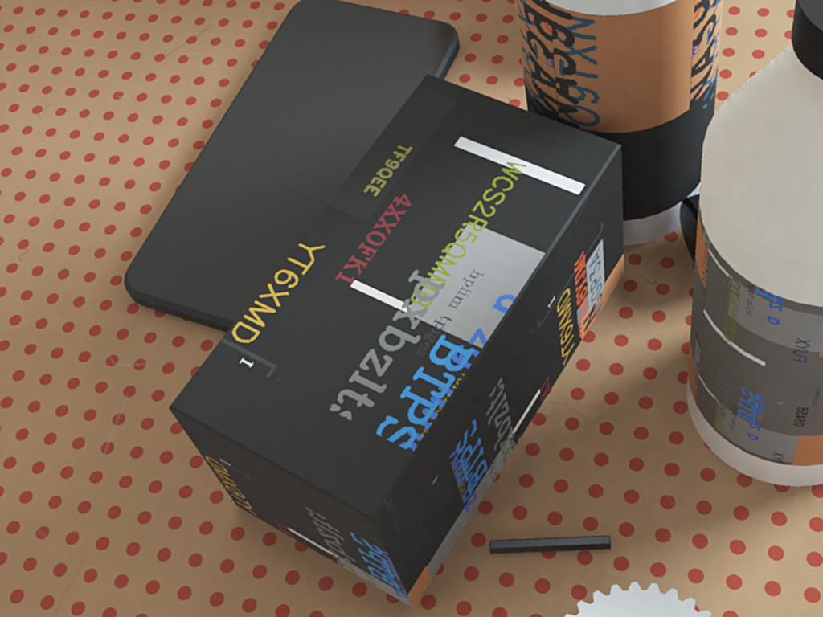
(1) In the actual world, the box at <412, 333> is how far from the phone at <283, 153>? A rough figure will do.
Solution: About 151 millimetres
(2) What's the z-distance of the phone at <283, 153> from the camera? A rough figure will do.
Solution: About 470 millimetres
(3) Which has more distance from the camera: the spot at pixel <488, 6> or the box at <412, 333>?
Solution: The spot at pixel <488, 6>
